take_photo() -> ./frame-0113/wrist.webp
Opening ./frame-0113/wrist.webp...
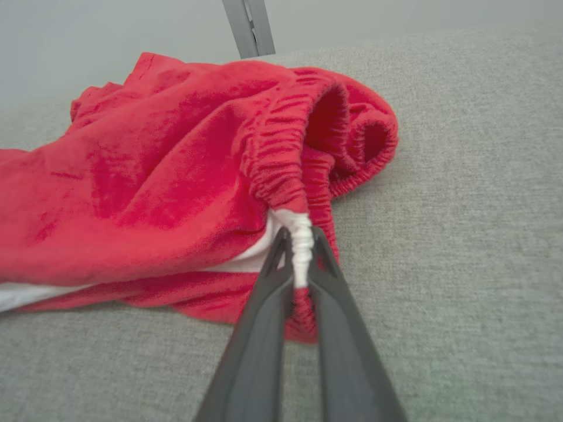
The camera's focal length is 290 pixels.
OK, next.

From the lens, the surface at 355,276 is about 11.3 centimeters away.
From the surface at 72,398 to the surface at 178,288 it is 5.6 centimeters.
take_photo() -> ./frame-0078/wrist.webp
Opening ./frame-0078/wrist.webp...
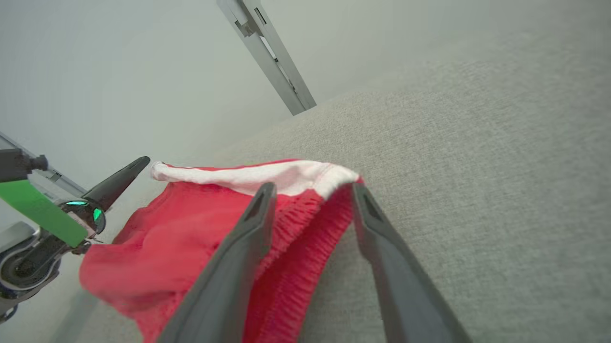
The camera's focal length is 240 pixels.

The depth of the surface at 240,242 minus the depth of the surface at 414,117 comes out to -10.7 centimeters.
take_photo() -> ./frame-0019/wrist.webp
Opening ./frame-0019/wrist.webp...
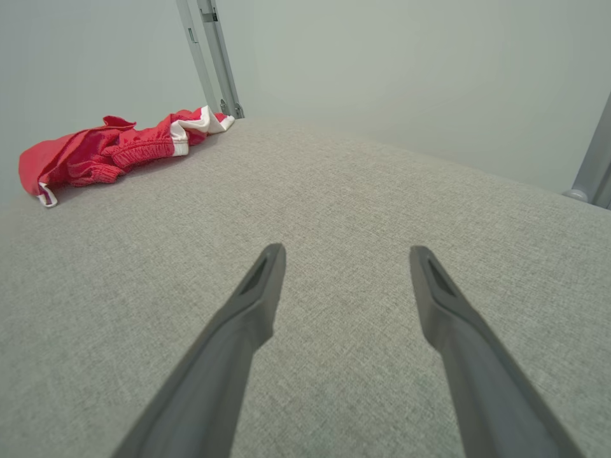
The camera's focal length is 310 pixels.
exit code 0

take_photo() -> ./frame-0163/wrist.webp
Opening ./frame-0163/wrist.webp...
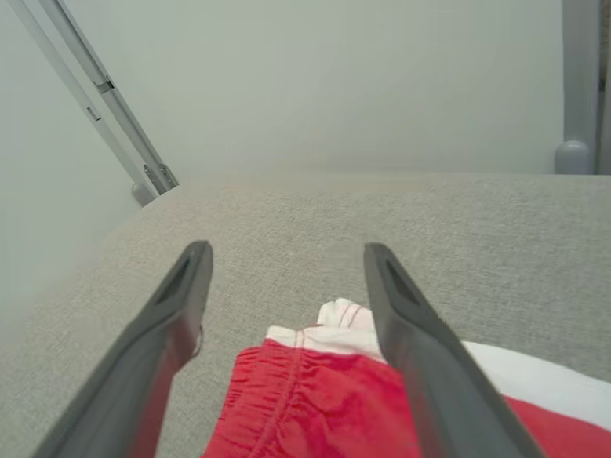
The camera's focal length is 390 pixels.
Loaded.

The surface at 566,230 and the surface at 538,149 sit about 37.0 centimeters from each other.
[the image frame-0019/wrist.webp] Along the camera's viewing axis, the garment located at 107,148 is 36.2 centimeters out.
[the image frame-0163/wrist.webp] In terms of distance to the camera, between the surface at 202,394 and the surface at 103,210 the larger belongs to the surface at 103,210.
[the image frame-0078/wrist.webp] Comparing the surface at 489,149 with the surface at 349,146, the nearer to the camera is the surface at 489,149.
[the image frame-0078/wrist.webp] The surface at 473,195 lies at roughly 11.9 centimeters from the camera.
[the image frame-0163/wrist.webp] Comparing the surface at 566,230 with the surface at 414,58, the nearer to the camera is the surface at 566,230.
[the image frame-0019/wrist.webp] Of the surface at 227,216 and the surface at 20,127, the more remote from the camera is the surface at 20,127.
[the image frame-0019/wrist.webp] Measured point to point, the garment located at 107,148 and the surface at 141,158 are 4.1 centimeters apart.
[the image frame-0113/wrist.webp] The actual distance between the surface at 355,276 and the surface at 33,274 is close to 13.2 centimeters.
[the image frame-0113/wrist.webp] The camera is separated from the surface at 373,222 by 12.6 centimeters.
